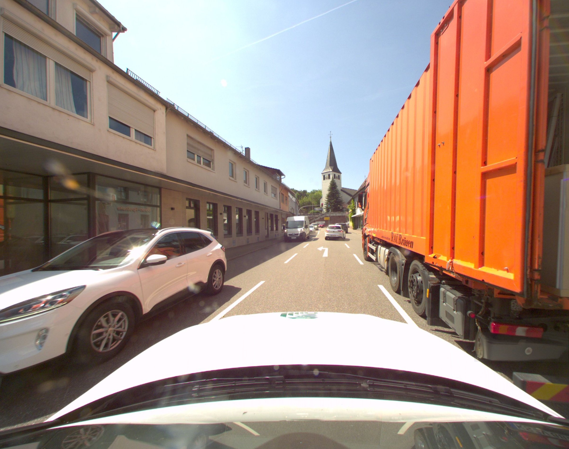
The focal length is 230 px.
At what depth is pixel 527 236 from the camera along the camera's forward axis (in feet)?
5.11

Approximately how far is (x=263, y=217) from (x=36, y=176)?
16165mm

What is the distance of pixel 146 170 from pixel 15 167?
3.06 metres

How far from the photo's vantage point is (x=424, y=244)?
2.75 meters

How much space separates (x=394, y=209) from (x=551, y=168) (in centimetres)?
360

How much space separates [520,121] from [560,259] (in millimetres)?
1020

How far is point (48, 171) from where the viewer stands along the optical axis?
727 cm

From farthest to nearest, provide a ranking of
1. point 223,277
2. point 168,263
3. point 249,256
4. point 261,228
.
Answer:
point 261,228 → point 249,256 → point 223,277 → point 168,263

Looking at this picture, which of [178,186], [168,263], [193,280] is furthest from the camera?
[178,186]

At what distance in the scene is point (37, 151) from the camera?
5.51m

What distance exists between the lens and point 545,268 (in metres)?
1.58

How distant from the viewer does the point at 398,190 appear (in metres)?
4.68

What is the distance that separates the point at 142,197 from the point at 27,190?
5.02 m

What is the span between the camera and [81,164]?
258 inches

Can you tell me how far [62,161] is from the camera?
620cm

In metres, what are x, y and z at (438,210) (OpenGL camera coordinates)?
(1.78, 0.16, -2.56)

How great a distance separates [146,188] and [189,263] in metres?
7.58

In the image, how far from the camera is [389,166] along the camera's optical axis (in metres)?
5.54

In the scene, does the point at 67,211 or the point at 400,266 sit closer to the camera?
the point at 400,266

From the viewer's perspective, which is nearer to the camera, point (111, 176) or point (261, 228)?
point (111, 176)

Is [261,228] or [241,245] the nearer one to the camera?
[241,245]

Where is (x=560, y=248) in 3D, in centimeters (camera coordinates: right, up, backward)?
(197, -17, -154)

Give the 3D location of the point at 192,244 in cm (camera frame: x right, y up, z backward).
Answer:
(-190, -40, -490)
